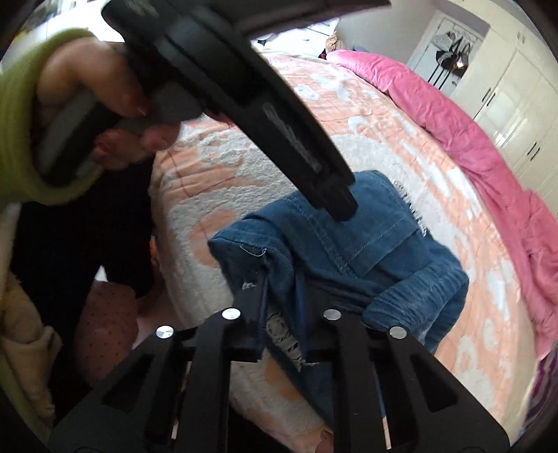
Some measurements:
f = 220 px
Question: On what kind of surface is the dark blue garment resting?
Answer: The dark blue garment is resting on a patterned fabric covering.

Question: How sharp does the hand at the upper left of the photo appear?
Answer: It appears blurry.

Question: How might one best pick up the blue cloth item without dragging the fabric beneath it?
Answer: Pinch a raised fold and lift upward.

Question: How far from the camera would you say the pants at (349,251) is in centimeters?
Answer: 13.1 cm

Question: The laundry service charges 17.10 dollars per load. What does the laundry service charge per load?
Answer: 17.10 dollars

